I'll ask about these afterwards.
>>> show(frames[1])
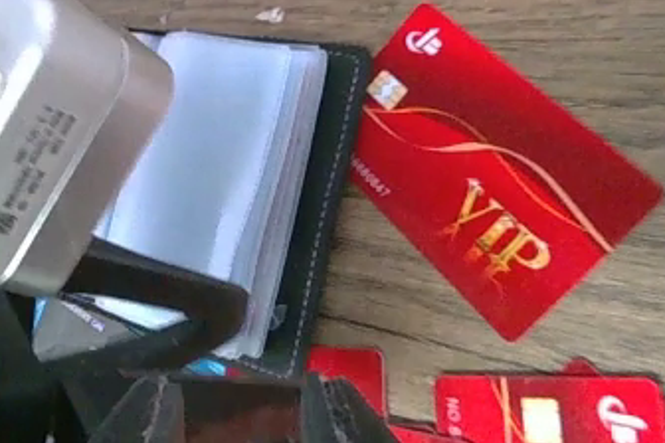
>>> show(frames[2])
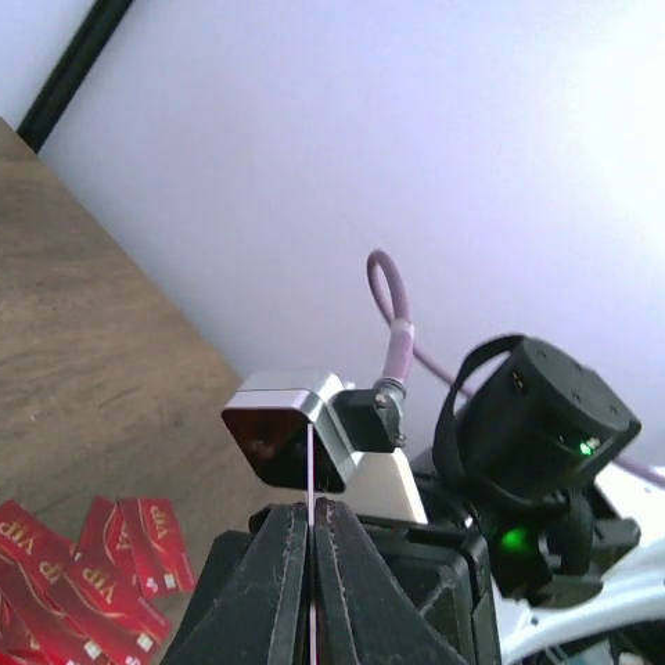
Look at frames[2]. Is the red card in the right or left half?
left

